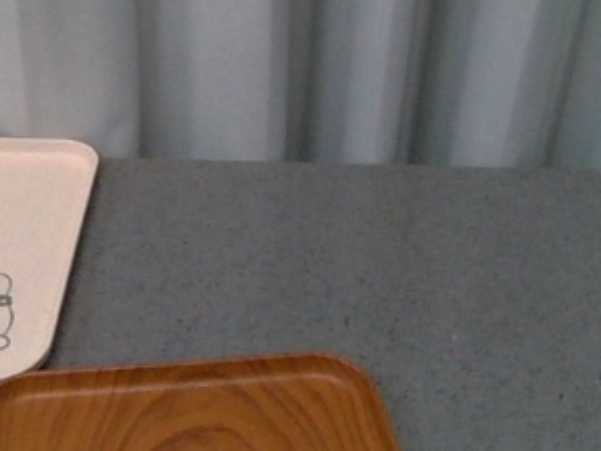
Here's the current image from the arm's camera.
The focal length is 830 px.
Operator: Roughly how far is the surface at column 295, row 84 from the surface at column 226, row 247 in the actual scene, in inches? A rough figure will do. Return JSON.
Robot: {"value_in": 6}
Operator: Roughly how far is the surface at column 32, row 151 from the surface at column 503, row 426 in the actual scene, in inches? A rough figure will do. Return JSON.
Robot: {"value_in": 16}
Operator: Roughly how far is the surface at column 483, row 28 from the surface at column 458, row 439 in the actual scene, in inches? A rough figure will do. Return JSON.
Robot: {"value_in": 13}
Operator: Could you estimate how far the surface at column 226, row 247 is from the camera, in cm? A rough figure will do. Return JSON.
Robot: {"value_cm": 59}
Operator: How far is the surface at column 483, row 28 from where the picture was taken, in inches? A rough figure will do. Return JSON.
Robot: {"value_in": 26}
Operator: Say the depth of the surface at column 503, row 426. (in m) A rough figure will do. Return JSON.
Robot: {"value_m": 0.48}
